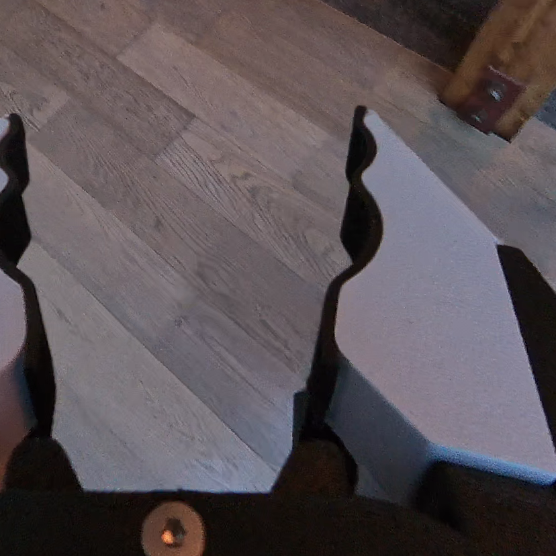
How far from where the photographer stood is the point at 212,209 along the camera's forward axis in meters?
1.259

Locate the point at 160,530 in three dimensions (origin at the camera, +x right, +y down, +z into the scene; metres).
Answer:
(-0.012, 0.023, 0.057)

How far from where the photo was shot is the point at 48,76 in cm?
131.9

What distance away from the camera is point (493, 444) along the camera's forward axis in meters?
0.071

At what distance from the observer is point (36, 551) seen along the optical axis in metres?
0.053

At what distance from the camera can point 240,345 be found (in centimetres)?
119.6

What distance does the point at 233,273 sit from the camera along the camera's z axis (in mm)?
1228

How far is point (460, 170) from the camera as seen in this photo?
131.8 cm

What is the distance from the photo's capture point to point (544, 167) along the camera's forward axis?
1.332 meters

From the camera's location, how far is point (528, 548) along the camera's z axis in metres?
0.064
